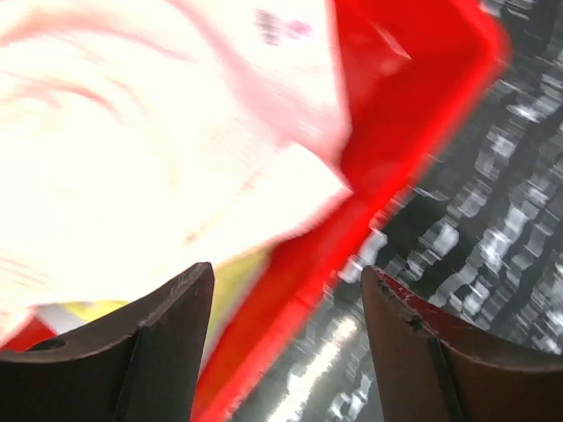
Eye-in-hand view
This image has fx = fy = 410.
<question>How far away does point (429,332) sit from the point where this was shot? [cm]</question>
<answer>9 cm</answer>
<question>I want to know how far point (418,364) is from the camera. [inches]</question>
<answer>3 in</answer>
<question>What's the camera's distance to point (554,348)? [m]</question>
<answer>0.42 m</answer>
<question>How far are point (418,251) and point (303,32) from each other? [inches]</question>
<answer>8 in</answer>
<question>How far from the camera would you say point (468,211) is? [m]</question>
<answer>0.37 m</answer>
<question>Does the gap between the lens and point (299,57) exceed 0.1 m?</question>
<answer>yep</answer>
